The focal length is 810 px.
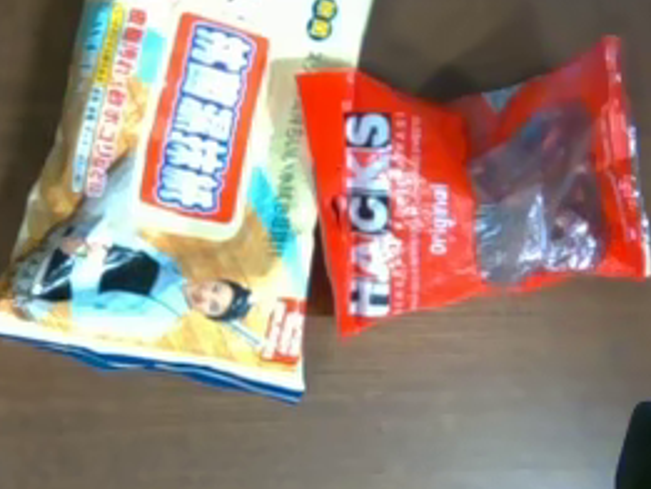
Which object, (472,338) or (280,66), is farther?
(472,338)

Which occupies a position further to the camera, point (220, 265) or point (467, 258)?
point (467, 258)

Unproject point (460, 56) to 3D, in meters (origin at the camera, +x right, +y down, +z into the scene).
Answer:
(0.064, -0.092, 0.397)

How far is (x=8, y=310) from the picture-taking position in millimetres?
306

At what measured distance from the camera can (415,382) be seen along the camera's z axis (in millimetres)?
381

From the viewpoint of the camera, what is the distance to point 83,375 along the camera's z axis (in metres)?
0.345

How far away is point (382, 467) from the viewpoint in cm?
37.5

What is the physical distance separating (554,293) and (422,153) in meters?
0.104

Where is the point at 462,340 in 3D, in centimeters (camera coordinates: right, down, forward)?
(6.2, 4.3, 38.8)

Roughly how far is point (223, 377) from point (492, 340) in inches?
5.23

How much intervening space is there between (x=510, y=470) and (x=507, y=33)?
0.206 m

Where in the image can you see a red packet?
(490, 193)

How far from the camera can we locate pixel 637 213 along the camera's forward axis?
1.157ft

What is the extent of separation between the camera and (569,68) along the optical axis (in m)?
0.364

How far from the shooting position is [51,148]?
34.6 centimetres

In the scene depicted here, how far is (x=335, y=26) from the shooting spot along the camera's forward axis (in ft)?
1.162

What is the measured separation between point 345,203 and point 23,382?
156 millimetres
